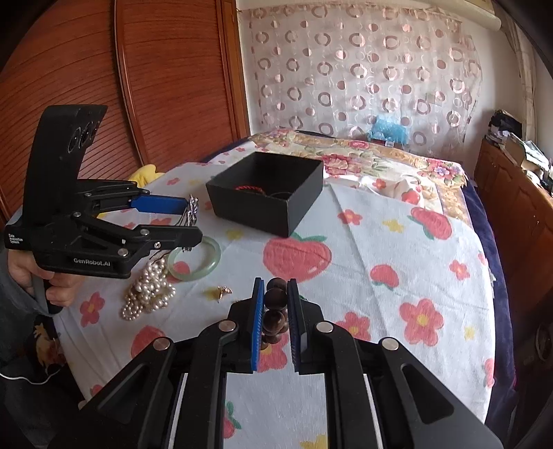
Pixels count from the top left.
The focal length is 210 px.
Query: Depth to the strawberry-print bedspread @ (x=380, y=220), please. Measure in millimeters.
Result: 278 mm
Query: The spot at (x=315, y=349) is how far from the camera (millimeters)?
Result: 73 mm
